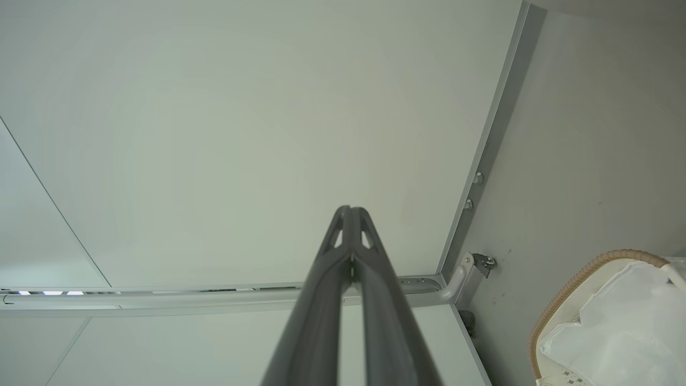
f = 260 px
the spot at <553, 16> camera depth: 21in.
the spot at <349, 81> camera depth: 23in.
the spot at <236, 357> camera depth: 27in.
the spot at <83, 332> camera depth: 28in.
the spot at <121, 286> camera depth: 35in.
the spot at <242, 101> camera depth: 24in.
